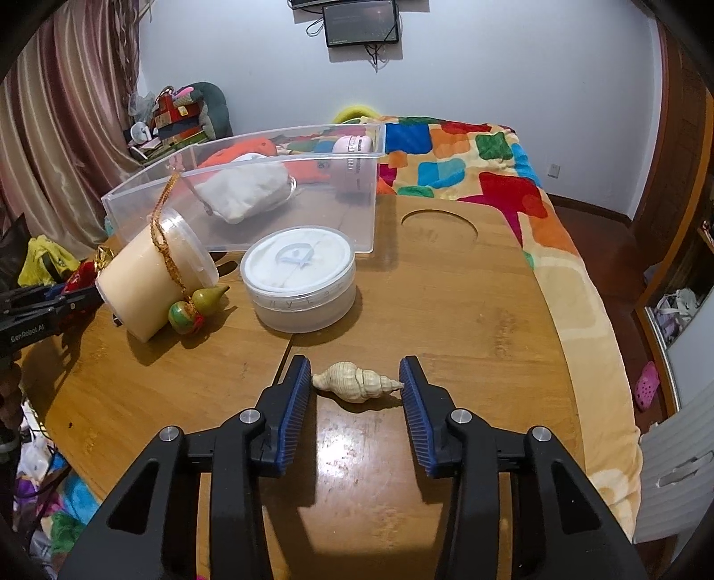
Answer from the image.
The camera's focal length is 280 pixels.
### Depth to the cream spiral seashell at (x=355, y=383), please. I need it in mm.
109 millimetres

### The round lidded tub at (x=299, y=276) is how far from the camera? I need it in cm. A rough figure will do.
13 centimetres

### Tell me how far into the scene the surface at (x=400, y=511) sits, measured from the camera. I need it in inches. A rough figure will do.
3 inches

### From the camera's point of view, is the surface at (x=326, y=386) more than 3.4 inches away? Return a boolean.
true

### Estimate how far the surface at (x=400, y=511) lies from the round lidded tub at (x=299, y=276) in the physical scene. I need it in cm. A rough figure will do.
12 centimetres

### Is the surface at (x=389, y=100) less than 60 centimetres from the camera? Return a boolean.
false

